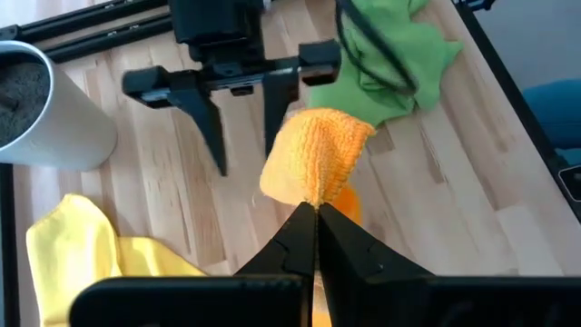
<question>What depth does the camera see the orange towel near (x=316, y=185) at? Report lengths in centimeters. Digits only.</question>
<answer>11.3</answer>
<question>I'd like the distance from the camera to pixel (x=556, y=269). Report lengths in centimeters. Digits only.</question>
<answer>36.1</answer>
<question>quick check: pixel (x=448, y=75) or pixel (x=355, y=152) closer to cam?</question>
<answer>pixel (x=355, y=152)</answer>
